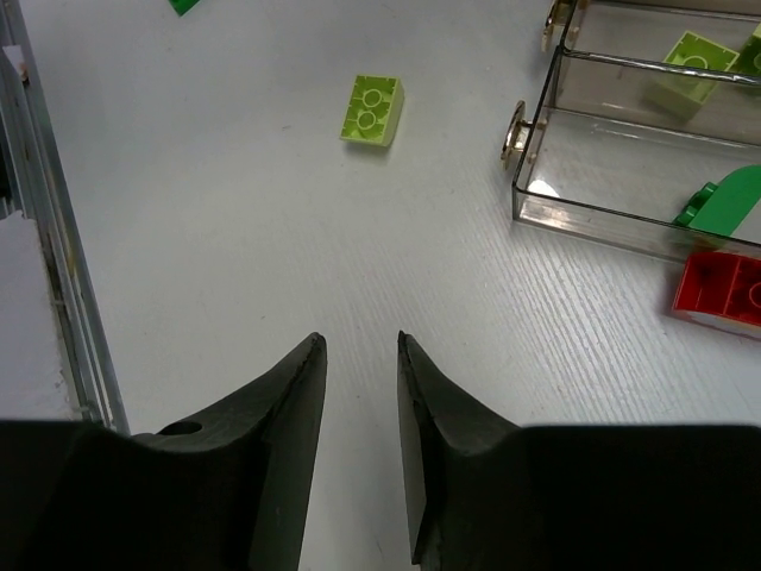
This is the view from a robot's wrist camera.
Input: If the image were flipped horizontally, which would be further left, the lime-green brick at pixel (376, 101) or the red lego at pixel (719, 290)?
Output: the red lego
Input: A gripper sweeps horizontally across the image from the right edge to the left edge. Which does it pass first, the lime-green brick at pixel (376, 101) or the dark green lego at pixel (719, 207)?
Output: the dark green lego
